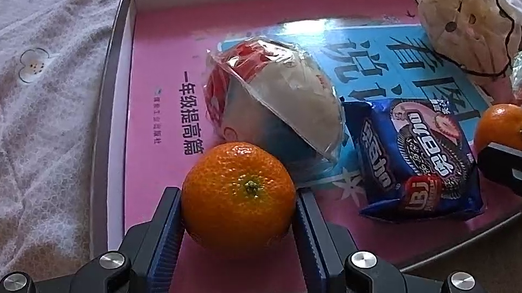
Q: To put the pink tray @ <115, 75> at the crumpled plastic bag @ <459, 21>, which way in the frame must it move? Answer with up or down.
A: up
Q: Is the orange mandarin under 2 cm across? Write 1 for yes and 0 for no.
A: 0
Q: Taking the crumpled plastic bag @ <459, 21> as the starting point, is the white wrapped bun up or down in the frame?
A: down
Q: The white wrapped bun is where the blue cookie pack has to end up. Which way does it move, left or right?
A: left
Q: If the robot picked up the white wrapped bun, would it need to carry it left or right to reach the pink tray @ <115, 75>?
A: left
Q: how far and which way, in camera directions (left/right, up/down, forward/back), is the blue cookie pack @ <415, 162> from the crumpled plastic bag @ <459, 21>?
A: left 8.2 cm, down 8.3 cm, back 7.2 cm
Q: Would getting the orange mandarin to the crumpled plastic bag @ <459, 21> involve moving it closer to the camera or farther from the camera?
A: farther
